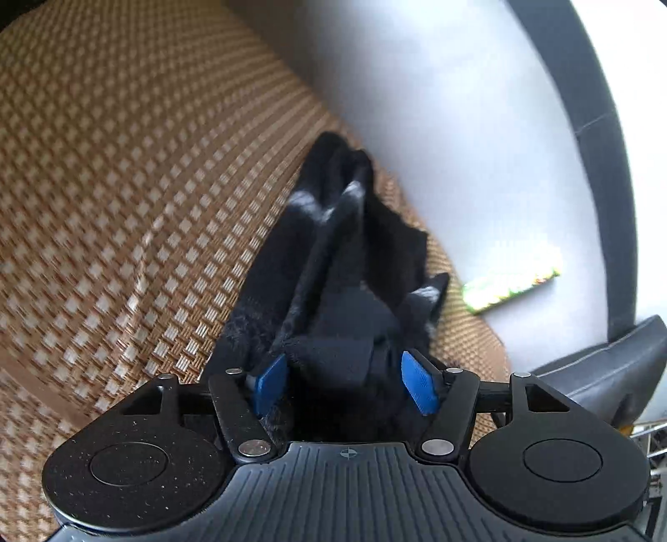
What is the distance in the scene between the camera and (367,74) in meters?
0.409

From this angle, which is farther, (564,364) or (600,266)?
(564,364)

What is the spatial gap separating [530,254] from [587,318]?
340 millimetres

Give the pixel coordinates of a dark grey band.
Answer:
(592, 125)

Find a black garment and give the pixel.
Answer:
(334, 250)

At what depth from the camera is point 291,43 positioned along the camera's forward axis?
0.380m

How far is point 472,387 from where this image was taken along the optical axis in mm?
84

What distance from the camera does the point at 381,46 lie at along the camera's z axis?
0.370 metres

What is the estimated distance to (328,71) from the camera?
0.412 metres

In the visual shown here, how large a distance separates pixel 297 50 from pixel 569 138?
0.474m

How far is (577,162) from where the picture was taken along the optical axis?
1.318 feet

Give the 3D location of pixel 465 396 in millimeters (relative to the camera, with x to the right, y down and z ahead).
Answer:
(35, 33, 79)

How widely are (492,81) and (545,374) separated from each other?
0.809 meters

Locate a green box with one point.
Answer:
(511, 279)

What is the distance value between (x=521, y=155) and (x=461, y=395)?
1.700 feet

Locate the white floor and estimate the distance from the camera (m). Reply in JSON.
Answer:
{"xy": [459, 125], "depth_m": 0.440}

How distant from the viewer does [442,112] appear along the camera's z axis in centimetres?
43.1

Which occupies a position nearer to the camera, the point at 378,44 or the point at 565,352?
the point at 378,44

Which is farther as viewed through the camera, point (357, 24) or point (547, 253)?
point (547, 253)

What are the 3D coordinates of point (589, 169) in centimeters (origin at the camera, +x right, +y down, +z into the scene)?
(44.7, -20.1, 39.6)

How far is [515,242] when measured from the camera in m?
0.567
